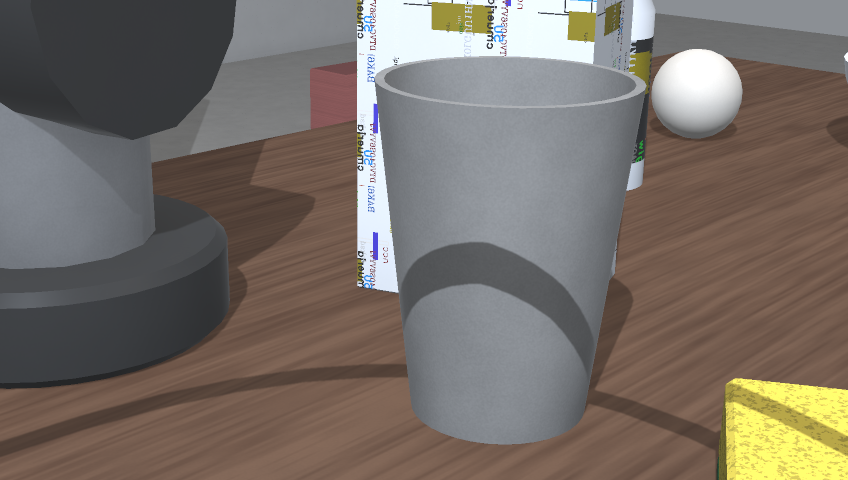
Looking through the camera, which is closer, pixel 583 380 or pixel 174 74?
pixel 583 380

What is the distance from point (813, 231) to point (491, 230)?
298mm

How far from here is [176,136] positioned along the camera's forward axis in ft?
10.879

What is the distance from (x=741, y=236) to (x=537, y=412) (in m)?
0.244

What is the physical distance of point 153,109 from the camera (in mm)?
415

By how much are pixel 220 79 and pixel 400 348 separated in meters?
3.768

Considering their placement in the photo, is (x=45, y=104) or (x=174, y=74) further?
(x=174, y=74)

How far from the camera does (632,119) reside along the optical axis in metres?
0.352

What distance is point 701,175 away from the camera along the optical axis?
2.247 ft

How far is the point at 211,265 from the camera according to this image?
1.454ft

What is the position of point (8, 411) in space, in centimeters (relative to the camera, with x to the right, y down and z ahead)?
(-13.7, 5.6, 39.3)

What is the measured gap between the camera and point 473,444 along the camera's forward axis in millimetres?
376

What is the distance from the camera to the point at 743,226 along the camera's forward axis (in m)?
0.595

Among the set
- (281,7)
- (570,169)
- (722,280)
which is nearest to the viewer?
(570,169)

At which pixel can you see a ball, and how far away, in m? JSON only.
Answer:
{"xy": [696, 93], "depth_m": 0.737}

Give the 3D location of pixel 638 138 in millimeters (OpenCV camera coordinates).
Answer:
(116, -55, 648)

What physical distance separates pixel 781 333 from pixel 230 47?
409.7 centimetres

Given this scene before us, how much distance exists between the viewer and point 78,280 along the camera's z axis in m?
0.411
